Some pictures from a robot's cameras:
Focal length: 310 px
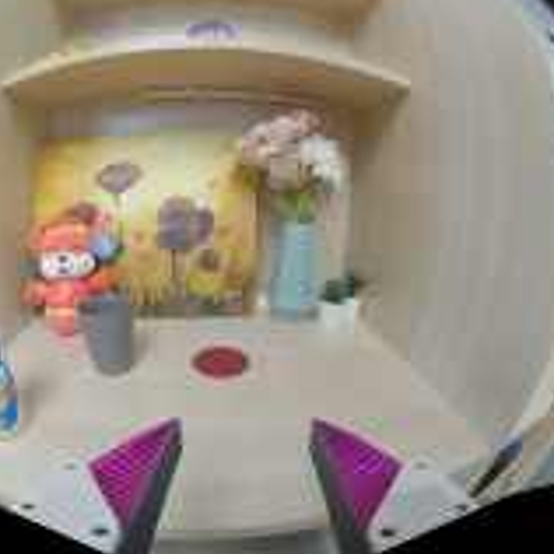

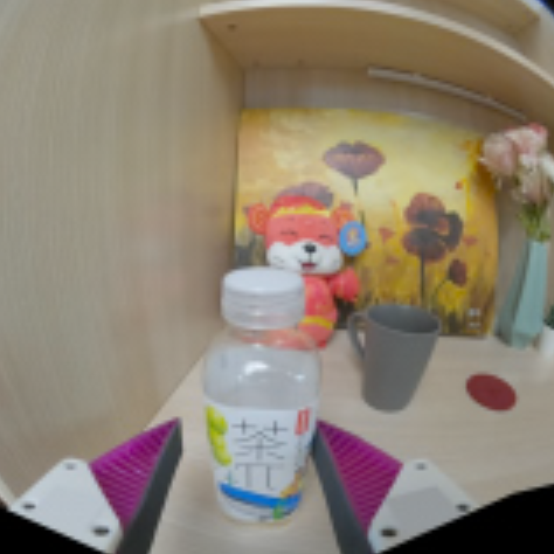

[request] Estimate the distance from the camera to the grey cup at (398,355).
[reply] 28.0 centimeters
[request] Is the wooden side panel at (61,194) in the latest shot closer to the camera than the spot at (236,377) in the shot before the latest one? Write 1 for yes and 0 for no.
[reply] 1
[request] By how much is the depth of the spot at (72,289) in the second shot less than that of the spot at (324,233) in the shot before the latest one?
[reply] 58.4 centimeters
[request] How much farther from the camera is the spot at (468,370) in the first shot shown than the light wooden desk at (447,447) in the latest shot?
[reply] 10.9 centimeters
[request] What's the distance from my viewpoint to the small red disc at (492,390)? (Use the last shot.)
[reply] 32.7 centimeters
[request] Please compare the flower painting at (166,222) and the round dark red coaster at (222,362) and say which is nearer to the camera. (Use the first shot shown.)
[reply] the round dark red coaster
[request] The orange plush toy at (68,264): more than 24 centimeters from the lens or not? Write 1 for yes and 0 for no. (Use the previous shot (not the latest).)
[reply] 1
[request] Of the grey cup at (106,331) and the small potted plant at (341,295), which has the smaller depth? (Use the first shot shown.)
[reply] the grey cup
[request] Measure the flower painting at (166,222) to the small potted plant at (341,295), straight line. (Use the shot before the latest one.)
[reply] 38.3 centimeters
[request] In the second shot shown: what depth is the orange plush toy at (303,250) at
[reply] 40.8 centimeters
